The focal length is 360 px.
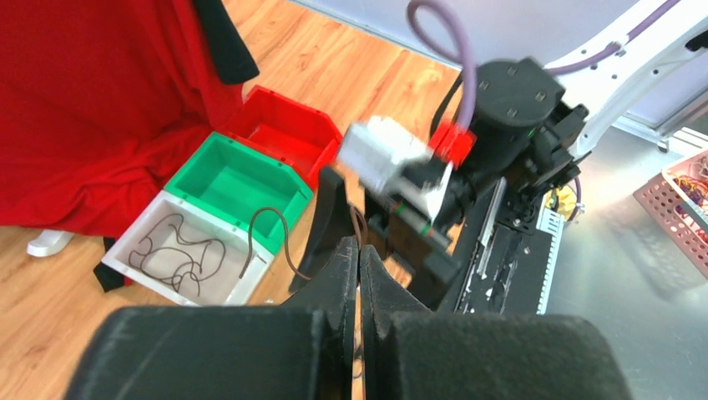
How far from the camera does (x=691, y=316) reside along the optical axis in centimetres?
59.3

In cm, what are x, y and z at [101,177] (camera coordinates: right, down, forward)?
(-37.0, -3.7, 50.9)

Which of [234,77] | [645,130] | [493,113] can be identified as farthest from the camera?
[645,130]

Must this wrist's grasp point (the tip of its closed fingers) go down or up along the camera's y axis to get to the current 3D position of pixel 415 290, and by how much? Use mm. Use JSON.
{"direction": "down", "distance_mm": 41}

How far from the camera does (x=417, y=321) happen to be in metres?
0.034

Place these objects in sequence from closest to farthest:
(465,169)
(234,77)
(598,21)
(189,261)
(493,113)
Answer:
(493,113)
(465,169)
(234,77)
(189,261)
(598,21)

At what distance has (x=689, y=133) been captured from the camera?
78.9 centimetres

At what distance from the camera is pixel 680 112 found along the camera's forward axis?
73.9 cm

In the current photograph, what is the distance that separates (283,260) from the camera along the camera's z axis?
0.565 metres

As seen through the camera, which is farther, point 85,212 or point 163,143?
point 163,143

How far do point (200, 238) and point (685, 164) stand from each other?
885 millimetres

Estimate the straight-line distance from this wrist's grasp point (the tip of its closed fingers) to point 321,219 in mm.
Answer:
137

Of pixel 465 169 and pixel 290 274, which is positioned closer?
pixel 465 169

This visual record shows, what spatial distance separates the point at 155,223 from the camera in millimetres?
513

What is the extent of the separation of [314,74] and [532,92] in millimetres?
594

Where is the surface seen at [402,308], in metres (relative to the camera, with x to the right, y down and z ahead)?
(0.009, 0.024, 0.081)

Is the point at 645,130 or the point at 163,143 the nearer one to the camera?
the point at 163,143

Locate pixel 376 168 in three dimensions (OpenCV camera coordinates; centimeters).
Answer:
(0.9, -1.9, 20.0)

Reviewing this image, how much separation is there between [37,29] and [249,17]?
543mm

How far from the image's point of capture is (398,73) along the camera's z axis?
783mm

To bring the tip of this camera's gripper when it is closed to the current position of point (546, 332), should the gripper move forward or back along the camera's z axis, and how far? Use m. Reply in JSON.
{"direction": "back", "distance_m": 0.116}

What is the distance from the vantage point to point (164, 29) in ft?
1.224

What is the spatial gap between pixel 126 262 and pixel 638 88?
67.6cm

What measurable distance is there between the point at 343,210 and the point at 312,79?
54.1 centimetres

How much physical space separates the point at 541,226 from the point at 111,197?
0.695 meters

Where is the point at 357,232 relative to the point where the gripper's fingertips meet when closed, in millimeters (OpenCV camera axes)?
(-2, 6, 159)

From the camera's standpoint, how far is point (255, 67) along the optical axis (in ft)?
1.372
